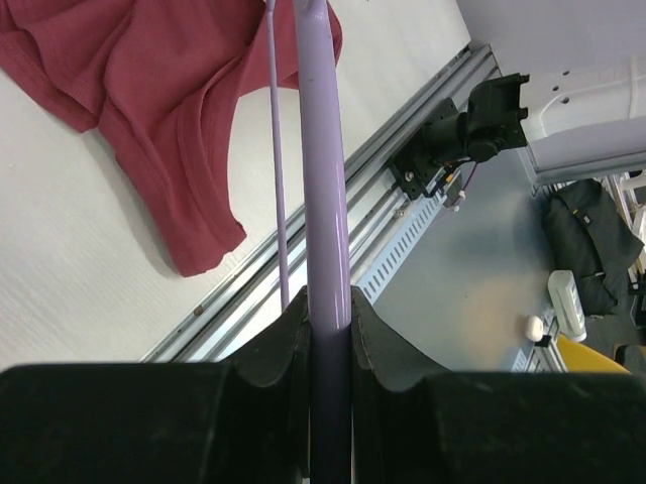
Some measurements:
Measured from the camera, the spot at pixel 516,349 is 724 mm away.
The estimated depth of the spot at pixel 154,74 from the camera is 298 mm.
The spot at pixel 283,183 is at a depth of 417 mm.
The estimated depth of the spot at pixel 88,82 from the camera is 280 mm.
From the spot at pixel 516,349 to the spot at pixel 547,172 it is 375 mm.
